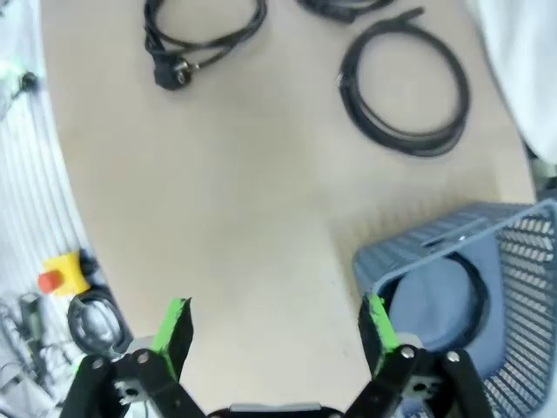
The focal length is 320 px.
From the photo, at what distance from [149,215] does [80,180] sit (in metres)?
0.114

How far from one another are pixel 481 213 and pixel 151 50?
41.3 cm

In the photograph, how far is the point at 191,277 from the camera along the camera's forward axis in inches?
14.44

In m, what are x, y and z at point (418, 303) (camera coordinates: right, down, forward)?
(0.178, 0.111, 0.360)

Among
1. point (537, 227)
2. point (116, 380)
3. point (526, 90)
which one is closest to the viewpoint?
point (116, 380)

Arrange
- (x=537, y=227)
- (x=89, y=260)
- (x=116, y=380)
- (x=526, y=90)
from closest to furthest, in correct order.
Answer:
(x=116, y=380) → (x=537, y=227) → (x=526, y=90) → (x=89, y=260)

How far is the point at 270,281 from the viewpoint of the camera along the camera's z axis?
365mm

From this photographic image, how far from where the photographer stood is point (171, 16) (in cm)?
32.6

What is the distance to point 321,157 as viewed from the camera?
34.5cm

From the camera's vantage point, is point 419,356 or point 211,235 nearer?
point 419,356

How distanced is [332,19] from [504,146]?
27.7 cm

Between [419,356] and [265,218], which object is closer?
[419,356]

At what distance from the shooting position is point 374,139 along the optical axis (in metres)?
0.334

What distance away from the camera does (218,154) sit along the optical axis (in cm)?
34.8

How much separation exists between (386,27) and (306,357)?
1.387ft

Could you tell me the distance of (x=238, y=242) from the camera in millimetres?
360

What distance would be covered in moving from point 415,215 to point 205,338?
0.993 feet

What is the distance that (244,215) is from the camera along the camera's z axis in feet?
1.167

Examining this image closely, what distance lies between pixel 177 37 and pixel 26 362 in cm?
81.6

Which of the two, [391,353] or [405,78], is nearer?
[391,353]

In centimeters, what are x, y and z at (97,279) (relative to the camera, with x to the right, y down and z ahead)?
(-34.0, 12.2, 52.0)

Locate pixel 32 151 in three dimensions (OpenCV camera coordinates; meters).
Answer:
(-0.500, -0.131, 0.493)

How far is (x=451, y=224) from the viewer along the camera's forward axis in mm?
300
